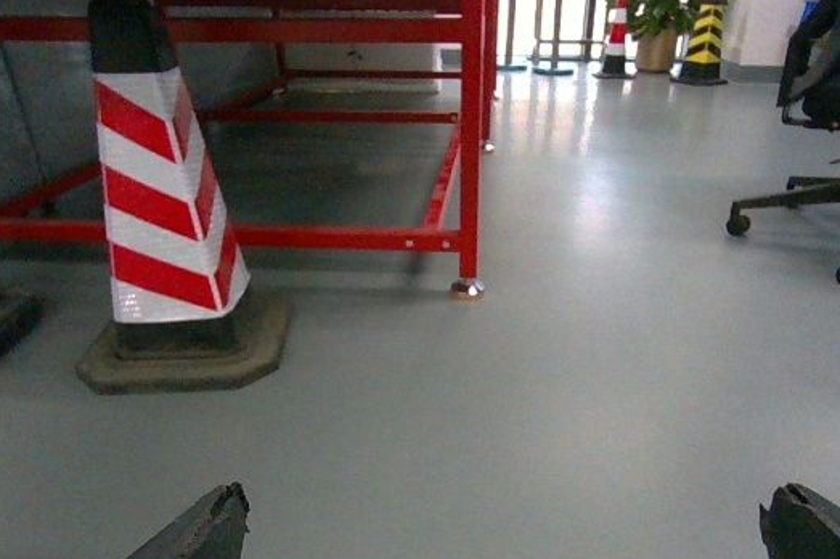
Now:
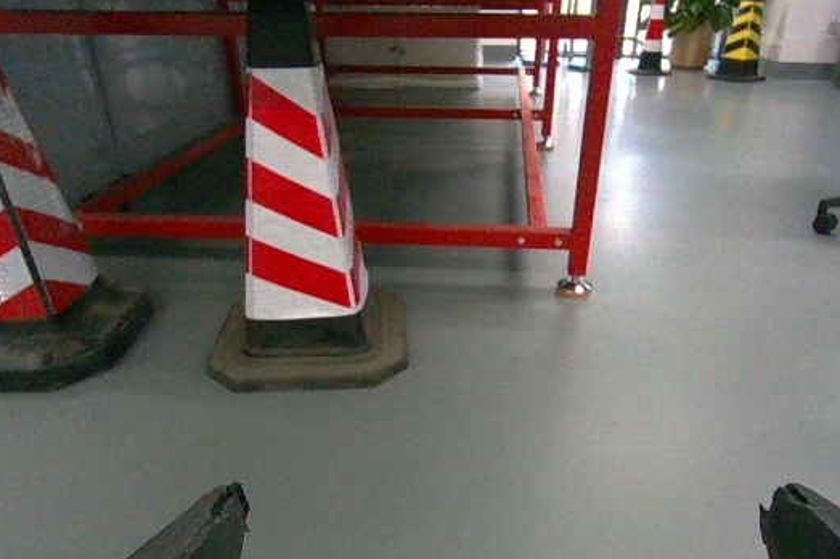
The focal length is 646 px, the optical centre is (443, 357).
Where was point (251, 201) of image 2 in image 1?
[108, 205]
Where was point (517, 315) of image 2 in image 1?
[404, 317]
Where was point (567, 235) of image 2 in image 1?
[455, 237]
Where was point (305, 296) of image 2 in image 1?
[170, 299]
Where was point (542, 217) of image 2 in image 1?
[436, 220]
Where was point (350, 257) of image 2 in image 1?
[216, 261]
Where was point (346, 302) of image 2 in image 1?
[211, 305]
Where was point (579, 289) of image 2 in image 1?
[472, 291]
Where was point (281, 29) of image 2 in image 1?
[123, 35]
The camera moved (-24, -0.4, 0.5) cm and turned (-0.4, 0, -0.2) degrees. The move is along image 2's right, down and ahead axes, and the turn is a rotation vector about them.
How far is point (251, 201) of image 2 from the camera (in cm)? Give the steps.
Same point in image 1: (108, 205)
Lens distortion: small
Corrected for the turn = (108, 205) rotated by (0.4, 0, 0.2) degrees = (108, 199)
Shift in x = 108 − 251 = -143 px
Pixels from centre = 108 − 443 = -335 px
Depth = (focal length × move right − pixels from centre × move ahead) ÷ shift = (646 × (-24) − (-335) × 0.5) ÷ (-143) = (-15504 − (-167.5)) ÷ (-143) = -15336.5 ÷ (-143) = 107.2 cm
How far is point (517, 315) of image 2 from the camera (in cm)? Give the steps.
Same point in image 1: (404, 317)
Lens distortion: small
Corrected for the turn = (404, 317) rotated by (0.4, 0, 0.2) degrees = (404, 312)
Shift in x = 404 − 517 = -113 px
Pixels from centre = 404 − 443 = -39 px
Depth = (focal length × move right − pixels from centre × move ahead) ÷ shift = (646 × (-24) − (-39) × 0.5) ÷ (-113) = (-15504 − (-19.5)) ÷ (-113) = -15484.5 ÷ (-113) = 137.0 cm
